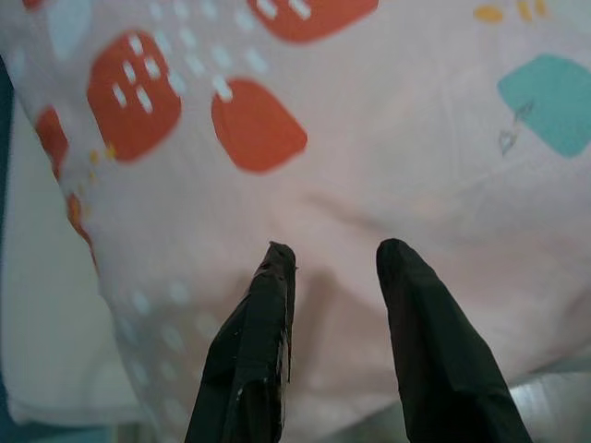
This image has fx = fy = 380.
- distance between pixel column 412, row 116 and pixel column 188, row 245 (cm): 11.5
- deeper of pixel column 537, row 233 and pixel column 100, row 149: pixel column 100, row 149
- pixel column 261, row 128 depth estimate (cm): 17.0
